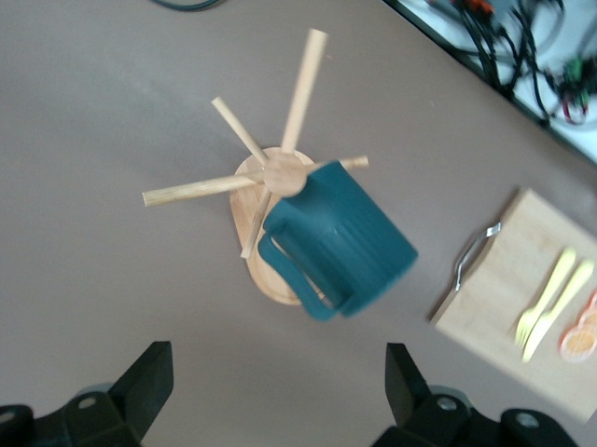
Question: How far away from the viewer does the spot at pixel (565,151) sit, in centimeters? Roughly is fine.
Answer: The depth is 53 centimeters.

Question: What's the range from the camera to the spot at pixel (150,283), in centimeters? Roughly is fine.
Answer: 48 centimeters from the camera.

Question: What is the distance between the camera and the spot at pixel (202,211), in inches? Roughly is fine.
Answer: It's roughly 19 inches from the lens.

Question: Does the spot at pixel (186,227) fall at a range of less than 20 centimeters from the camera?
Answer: No

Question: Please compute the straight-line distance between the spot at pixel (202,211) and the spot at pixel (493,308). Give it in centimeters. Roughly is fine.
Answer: 44 centimeters

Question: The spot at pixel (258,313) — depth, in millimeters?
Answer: 509 millimeters or so.

